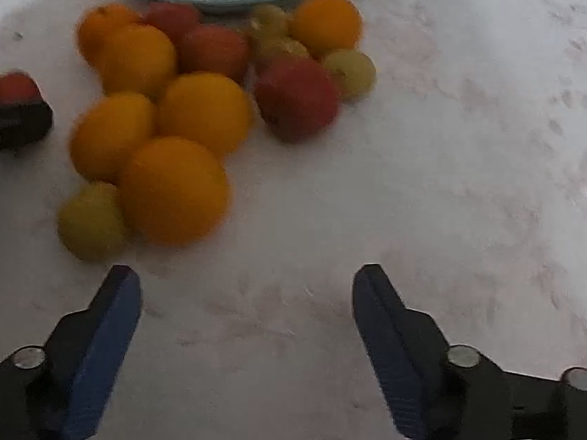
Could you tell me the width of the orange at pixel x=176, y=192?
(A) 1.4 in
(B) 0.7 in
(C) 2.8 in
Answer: (A) 1.4 in
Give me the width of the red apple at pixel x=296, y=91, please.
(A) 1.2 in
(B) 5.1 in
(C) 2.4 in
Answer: (A) 1.2 in
